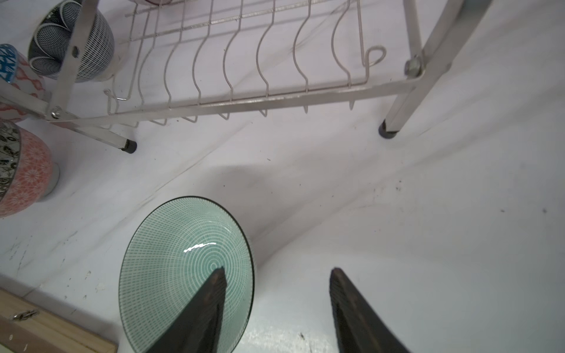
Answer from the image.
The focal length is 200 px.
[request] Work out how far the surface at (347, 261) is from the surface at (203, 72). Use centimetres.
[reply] About 26 centimetres apart.
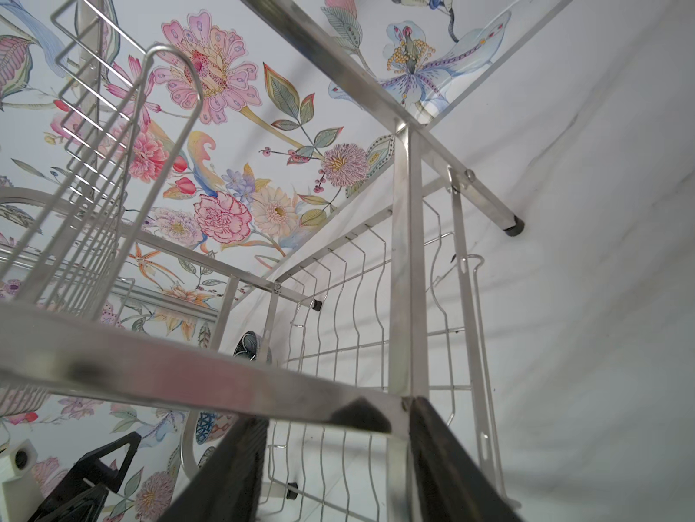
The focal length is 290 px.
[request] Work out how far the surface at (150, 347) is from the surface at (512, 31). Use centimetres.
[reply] About 49 centimetres apart.
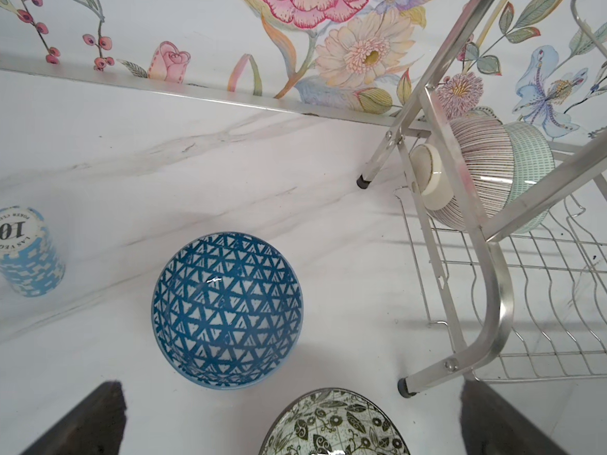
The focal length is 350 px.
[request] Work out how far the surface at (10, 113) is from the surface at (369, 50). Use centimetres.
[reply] About 45 centimetres apart.
